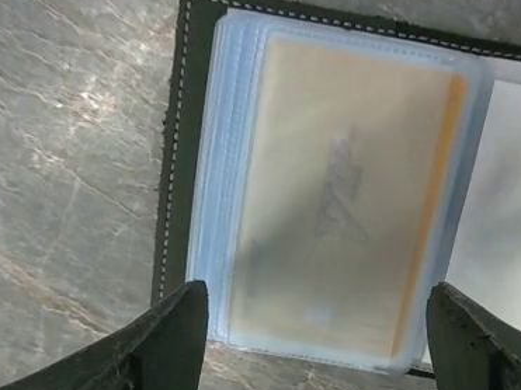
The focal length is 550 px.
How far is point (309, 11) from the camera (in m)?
0.15
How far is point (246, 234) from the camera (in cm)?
16.0
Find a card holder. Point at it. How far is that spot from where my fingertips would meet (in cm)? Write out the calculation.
Where the fingertips would meet: pixel (315, 295), depth ≈ 14.9 cm
Card holder: pixel (252, 183), depth ≈ 15.5 cm
Forward = object depth - fingertip depth = 15.5 - 14.9 = 0.6 cm
Right of the fingertips ≈ -1.8 cm
Down from the fingertips ≈ -3.1 cm
Distance = sqrt(forward^2 + right^2 + down^2) = sqrt(0.6^2 + (-1.8)^2 + (-3.1)^2) = 3.6 cm
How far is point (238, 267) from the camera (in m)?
0.16
